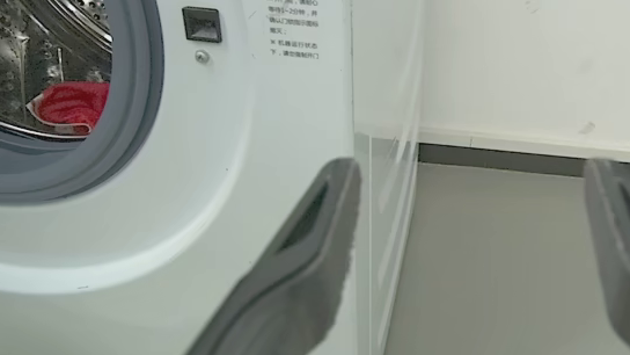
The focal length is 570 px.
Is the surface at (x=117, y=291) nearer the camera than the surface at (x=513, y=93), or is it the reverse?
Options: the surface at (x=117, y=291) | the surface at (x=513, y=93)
the surface at (x=117, y=291)
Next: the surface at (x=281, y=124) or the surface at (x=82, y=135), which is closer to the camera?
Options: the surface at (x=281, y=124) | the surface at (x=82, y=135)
the surface at (x=281, y=124)
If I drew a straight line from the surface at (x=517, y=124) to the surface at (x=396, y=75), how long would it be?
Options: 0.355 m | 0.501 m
0.501 m
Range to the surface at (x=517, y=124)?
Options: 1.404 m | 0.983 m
0.983 m
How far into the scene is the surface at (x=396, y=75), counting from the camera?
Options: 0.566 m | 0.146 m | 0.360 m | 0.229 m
0.566 m
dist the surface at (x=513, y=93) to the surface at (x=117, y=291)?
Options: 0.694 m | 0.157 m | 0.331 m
0.694 m
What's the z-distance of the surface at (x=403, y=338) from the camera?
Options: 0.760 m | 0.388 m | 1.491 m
0.760 m
